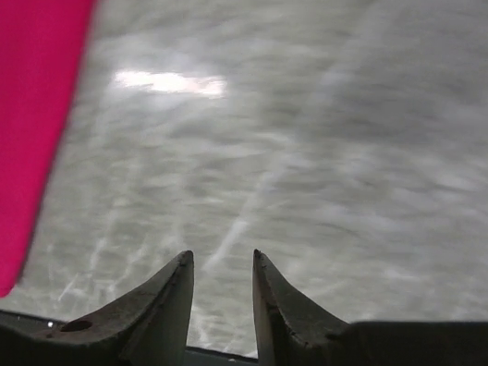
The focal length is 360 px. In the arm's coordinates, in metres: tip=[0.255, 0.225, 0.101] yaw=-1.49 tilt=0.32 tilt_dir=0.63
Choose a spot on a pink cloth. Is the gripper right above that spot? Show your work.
Pink cloth: pixel (6, 51)
Going straight down, the gripper lands at: (252, 163)
Gap right in the image ≈ -0.135 m
Gap up in the image ≈ 0.063 m
Image right, in the arm's axes = (cos(yaw), sin(yaw)) = (cos(-1.49), sin(-1.49)) = (0.081, -0.997)
Image up, in the arm's axes = (-sin(yaw), cos(yaw)) = (0.997, 0.081)
Move = gap right × image right + gap up × image up = -0.135 × (0.081, -0.997) + 0.063 × (0.997, 0.081) = (0.052, 0.140) m
Target = tip + move = (0.255, 0.225) + (0.052, 0.140) = (0.307, 0.365) m
Length of the move = √(0.052² + 0.140²) = 0.149 m
Lined up (within 0.02 m)? 0.149 ≥ 0.02, so no
